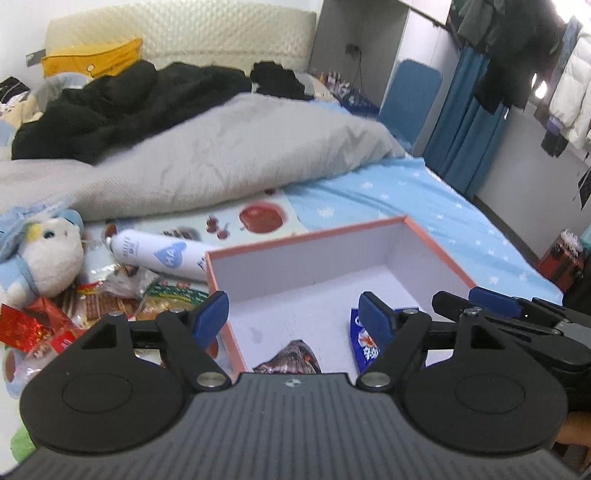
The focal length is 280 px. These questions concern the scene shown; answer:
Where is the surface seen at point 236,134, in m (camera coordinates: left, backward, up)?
(0.140, -0.616, 0.250)

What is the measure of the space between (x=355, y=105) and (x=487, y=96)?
88.5 centimetres

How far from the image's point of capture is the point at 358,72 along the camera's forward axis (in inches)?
69.33

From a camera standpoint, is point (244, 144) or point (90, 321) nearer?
point (90, 321)

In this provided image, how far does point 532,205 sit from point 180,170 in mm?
2289

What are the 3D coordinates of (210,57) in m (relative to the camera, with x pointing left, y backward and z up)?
(0.522, -1.387, 1.113)

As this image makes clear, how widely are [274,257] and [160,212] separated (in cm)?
26.1

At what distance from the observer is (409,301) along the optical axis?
44.9 centimetres

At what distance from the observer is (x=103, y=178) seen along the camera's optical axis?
41.9 centimetres

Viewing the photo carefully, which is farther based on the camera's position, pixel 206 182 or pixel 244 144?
pixel 244 144

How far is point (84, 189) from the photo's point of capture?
396mm

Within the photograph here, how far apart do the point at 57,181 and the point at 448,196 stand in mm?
1046

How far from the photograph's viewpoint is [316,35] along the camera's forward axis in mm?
1546

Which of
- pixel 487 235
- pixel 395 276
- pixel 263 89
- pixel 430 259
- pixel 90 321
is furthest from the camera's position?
pixel 263 89

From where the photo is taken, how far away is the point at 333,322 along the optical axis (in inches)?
15.80

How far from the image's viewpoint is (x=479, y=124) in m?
1.68

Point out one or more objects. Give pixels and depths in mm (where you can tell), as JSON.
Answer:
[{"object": "pink-rimmed box", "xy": [310, 240], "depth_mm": 372}, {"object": "white spray can", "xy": [160, 255], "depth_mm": 372}, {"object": "plush toy", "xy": [45, 255]}, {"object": "dark foil snack bag", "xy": [295, 357]}, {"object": "grey duvet", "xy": [220, 162], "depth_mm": 535}, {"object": "blue snack bag", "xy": [364, 342]}]

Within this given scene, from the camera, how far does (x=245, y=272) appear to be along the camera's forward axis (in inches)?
14.09
